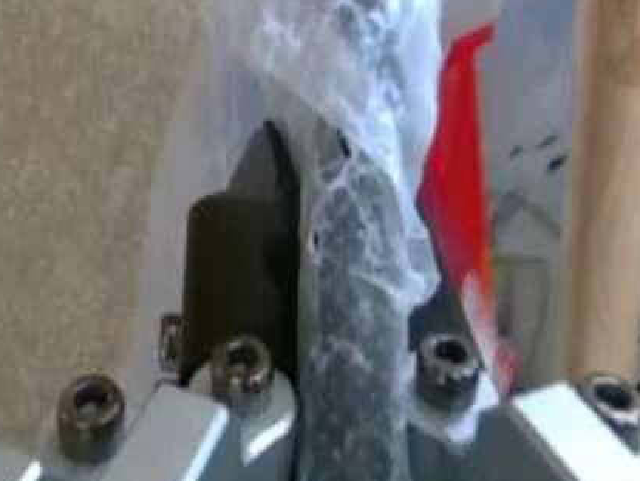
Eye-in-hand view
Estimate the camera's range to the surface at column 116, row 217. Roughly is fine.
approximately 20 inches
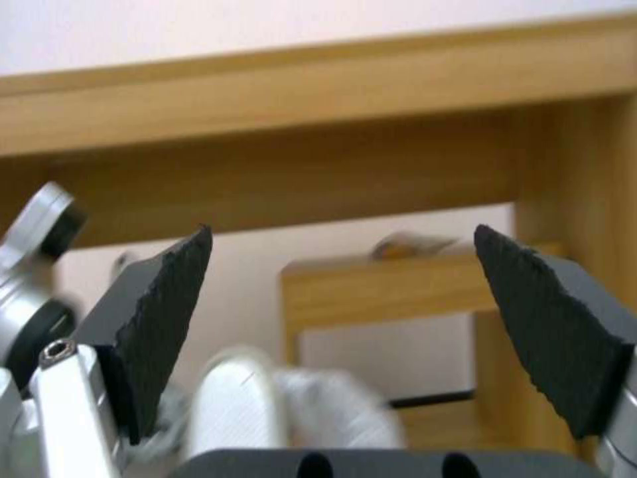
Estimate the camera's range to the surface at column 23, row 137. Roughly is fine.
approximately 20 inches
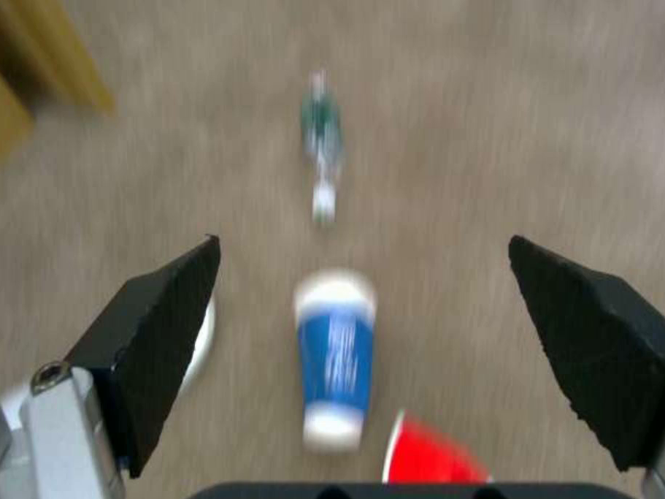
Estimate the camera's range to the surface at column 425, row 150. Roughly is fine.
approximately 20 inches
